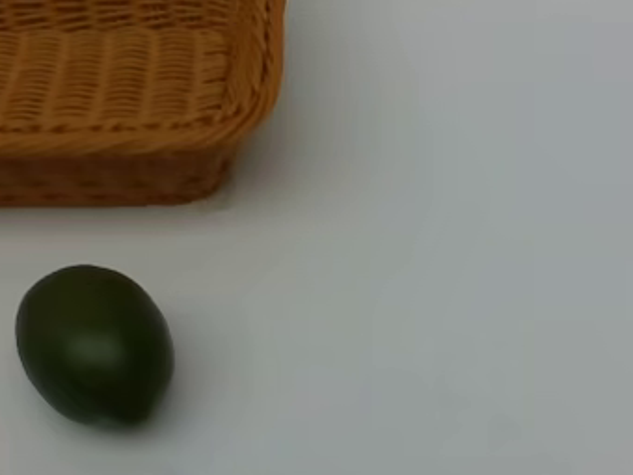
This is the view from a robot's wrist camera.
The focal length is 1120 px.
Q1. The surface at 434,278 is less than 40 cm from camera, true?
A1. No.

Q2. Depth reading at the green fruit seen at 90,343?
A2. 42.6 cm.

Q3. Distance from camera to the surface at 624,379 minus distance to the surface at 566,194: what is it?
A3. -8.6 cm.

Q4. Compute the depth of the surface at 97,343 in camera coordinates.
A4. 42.6 cm.

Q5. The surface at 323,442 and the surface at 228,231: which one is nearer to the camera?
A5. The surface at 323,442.

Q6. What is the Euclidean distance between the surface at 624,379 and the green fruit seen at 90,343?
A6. 22.1 cm.

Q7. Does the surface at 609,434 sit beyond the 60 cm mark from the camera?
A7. No.

